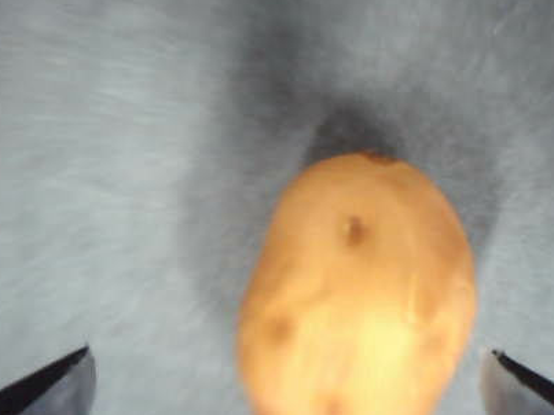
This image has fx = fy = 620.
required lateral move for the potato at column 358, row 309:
right
